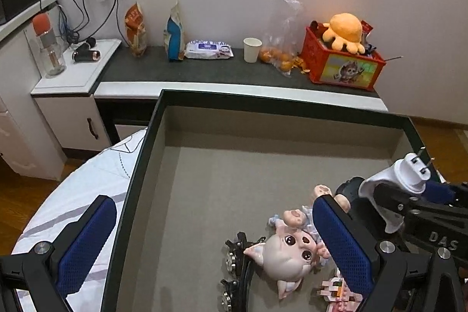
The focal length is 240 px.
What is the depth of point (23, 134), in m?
0.717
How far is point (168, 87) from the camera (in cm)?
81.6
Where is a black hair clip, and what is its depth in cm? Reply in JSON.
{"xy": [237, 283], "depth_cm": 14.2}
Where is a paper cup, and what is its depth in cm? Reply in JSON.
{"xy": [252, 49], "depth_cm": 91.3}
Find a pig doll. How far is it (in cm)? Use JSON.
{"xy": [289, 256], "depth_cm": 13.4}
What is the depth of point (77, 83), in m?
0.766
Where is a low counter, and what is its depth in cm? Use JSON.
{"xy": [218, 68], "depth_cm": 90.5}
